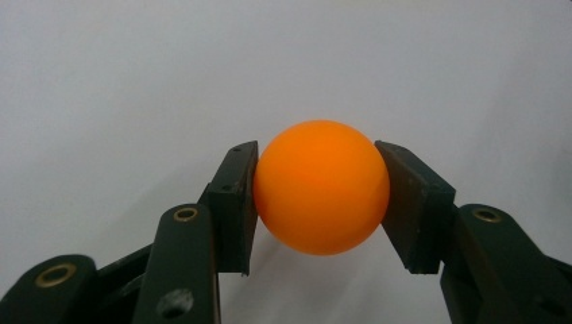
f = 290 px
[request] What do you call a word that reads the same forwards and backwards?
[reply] A palindrome
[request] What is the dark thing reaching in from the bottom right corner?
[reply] A black gripper finger
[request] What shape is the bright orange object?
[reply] It is round, like a sphere.
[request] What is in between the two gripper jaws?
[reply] An orange ball is held between the two jaws.
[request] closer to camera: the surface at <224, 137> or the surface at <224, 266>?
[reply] Looks like the surface at <224, 266>.
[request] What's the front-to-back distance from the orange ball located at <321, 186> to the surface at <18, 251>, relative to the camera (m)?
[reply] The surface at <18, 251> is 0.038 m farther back.
